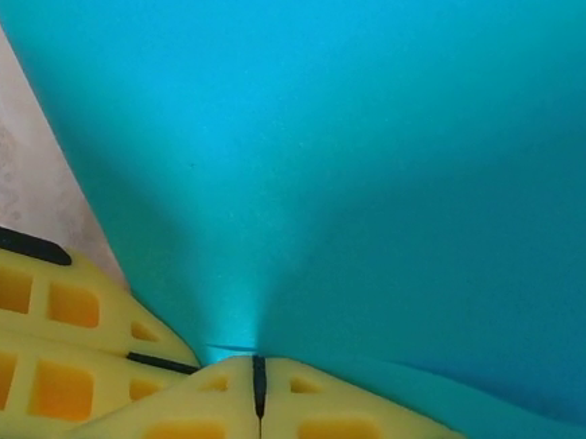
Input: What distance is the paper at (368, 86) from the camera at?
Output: The paper at (368, 86) lies at roughly 6.2 cm from the camera.
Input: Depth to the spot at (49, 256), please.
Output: The camera sees the spot at (49, 256) at a depth of 10.5 cm.
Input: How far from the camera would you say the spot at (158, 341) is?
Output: In this image, the depth of the spot at (158, 341) is roughly 10.5 cm.
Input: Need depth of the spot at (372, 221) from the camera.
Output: Relative to the camera, the spot at (372, 221) sits at a depth of 6.8 cm.
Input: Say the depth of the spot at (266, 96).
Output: The spot at (266, 96) lies at roughly 7.1 cm from the camera.
